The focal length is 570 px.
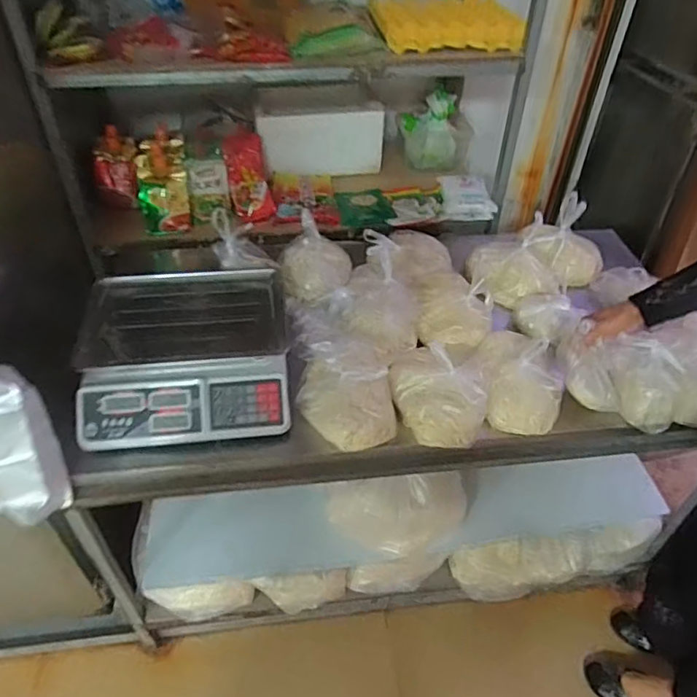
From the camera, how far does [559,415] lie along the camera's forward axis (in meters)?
0.97

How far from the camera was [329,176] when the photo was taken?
150.6cm

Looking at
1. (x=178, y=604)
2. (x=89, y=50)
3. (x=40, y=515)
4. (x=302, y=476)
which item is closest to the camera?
(x=40, y=515)

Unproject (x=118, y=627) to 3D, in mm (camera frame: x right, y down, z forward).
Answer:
(-536, 650, 1320)

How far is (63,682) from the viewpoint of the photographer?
4.353 ft

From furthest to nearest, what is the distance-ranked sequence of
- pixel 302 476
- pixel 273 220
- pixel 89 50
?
pixel 273 220, pixel 89 50, pixel 302 476

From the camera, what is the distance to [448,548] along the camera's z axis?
1235mm

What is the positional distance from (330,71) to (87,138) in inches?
24.25

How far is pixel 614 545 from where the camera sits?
1232 millimetres

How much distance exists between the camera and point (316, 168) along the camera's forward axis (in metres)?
1.58

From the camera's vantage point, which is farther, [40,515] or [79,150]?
[79,150]

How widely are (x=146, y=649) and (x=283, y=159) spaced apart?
1281 millimetres

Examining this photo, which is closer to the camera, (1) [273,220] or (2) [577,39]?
(1) [273,220]

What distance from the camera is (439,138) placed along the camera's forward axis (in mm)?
1566

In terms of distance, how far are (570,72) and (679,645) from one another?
1.46 meters

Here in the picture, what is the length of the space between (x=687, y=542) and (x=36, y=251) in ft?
4.76

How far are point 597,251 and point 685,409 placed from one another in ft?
1.45

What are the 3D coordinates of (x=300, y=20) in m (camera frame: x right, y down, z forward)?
(-0.103, -0.700, 1.206)

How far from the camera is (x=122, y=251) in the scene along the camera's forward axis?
1348 millimetres

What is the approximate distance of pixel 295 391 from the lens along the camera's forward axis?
945 millimetres

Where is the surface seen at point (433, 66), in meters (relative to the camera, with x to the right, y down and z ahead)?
(0.179, -0.595, 1.196)

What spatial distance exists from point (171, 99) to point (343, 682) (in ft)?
5.07
